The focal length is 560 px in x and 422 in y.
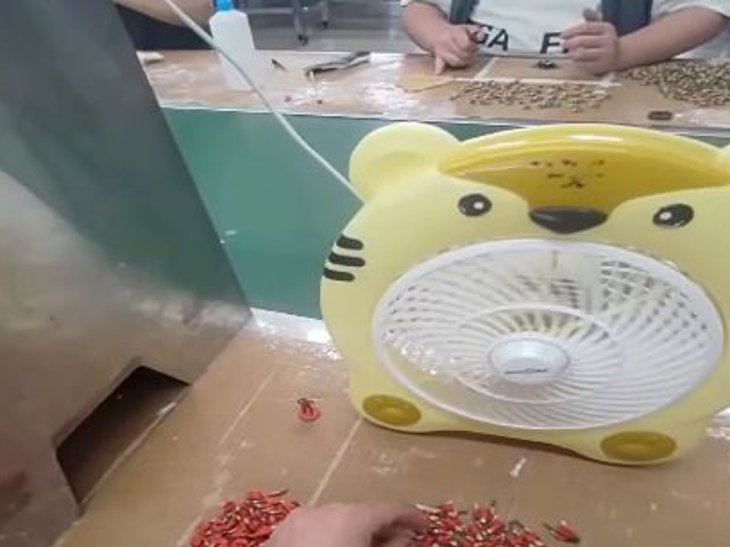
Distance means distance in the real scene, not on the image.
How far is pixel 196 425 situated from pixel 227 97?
869 mm

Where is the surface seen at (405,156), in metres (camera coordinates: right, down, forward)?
(0.018, -0.067, 0.270)

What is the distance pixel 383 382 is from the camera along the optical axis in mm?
373

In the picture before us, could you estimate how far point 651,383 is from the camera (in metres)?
0.302

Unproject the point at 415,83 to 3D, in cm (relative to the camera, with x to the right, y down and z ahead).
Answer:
(9.2, -44.5, 113.3)

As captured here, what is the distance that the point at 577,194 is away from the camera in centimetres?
24.7

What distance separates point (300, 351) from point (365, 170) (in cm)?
28.5

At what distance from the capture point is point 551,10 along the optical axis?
1.163 meters

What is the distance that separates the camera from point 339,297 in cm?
33.0

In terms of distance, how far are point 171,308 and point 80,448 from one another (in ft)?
0.585

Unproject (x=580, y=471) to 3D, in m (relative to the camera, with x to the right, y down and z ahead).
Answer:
(0.156, 0.189, 0.378)

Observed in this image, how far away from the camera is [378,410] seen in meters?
0.397

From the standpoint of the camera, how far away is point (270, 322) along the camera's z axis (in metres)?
0.560

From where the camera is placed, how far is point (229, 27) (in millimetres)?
1082

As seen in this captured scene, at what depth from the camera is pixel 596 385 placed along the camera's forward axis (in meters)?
0.310

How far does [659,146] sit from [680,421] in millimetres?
220
